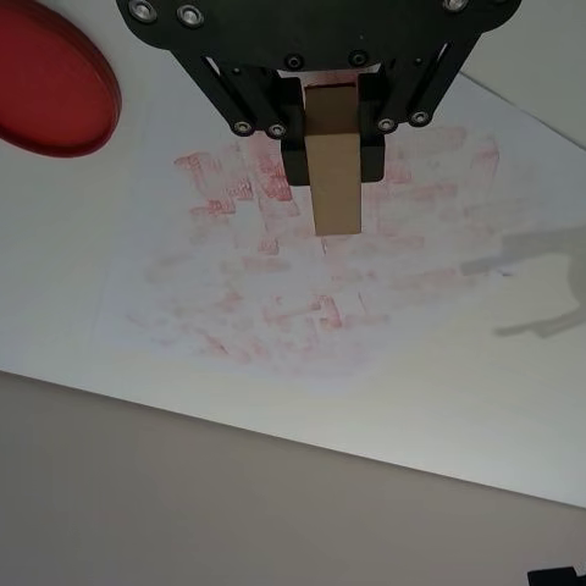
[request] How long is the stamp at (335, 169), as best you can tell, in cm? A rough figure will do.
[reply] 5 cm
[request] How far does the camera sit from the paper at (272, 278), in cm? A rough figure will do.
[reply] 29 cm
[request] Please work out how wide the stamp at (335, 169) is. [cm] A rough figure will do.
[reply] 2 cm
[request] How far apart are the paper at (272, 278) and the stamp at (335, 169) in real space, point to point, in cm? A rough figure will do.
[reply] 14 cm
